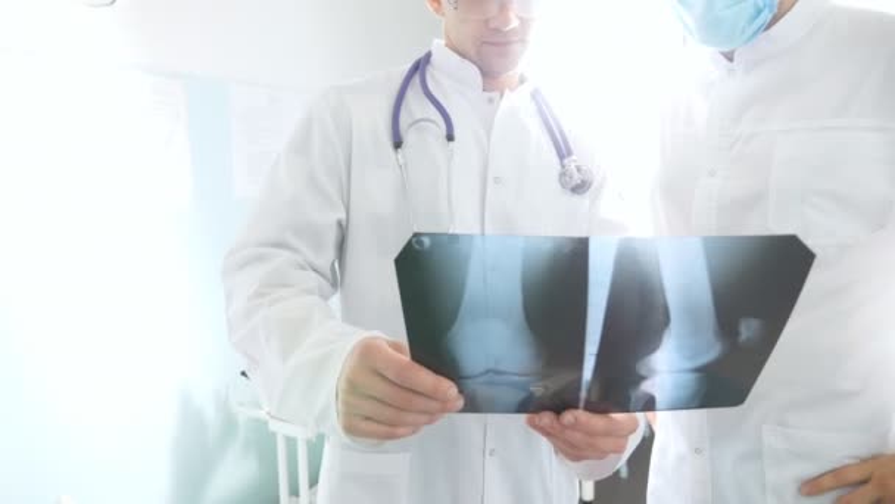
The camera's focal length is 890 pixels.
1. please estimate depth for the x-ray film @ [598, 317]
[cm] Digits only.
74.6
